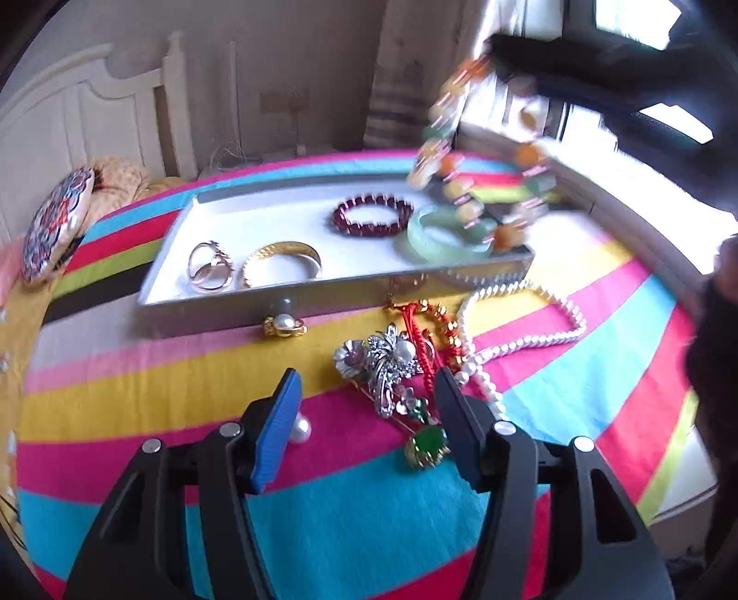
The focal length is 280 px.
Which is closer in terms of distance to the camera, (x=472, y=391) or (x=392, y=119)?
(x=472, y=391)

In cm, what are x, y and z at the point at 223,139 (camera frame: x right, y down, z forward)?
(-51.7, -58.8, 79.6)

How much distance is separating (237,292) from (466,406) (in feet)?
0.431

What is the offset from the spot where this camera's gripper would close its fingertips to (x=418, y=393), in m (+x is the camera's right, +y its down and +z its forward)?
(0.027, 0.013, 0.015)

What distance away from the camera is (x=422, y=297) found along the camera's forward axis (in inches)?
7.82

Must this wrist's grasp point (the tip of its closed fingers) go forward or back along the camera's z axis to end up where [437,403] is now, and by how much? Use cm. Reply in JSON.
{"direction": "back", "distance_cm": 2.1}

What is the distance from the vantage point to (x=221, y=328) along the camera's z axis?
16.8cm

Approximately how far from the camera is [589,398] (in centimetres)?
14.6

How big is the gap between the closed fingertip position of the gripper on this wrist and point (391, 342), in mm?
29

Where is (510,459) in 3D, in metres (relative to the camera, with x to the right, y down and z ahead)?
(0.037, 0.040, 0.059)

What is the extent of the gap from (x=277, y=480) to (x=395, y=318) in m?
0.123

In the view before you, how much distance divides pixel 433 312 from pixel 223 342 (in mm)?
140

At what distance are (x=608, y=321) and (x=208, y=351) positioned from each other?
0.335m

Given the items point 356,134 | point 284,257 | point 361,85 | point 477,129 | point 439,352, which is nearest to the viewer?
point 439,352

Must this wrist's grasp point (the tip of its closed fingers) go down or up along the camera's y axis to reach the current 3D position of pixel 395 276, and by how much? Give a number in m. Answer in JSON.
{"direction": "up", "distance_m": 0.052}

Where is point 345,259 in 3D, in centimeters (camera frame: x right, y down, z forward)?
(-1.8, -3.6, 22.5)

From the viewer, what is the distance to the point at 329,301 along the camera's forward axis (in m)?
0.176

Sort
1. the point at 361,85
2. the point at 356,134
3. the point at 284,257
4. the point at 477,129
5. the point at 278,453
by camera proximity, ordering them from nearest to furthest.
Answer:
the point at 278,453 < the point at 284,257 < the point at 477,129 < the point at 361,85 < the point at 356,134

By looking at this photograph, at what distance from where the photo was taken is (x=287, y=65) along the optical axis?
71.5 centimetres

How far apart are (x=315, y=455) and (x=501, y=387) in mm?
113

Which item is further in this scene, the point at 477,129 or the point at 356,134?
the point at 356,134

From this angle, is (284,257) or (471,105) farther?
(471,105)

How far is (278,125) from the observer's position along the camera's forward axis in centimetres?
86.9

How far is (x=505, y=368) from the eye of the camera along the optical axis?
16.4cm

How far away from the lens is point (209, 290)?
18.6cm

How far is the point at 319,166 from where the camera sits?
38.9 centimetres

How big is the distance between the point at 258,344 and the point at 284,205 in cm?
17.8
